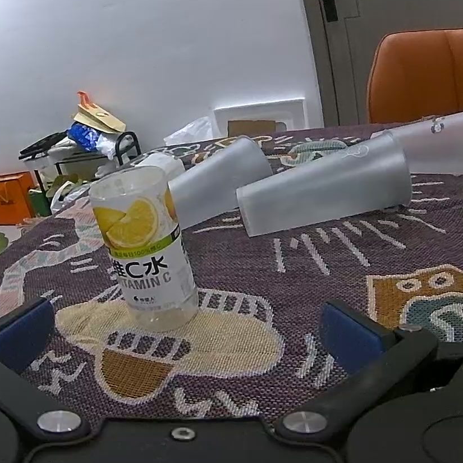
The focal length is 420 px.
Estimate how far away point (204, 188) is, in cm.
49.4
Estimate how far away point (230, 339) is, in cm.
31.7
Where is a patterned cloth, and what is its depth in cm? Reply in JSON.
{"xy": [459, 262], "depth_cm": 31.0}
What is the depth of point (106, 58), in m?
2.135
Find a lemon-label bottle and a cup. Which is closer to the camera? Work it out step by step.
Lemon-label bottle: at (132, 201), depth ≈ 29.5 cm
Cup: at (366, 176), depth ≈ 40.4 cm
Comparison: 29.5 < 40.4
Closer: lemon-label bottle
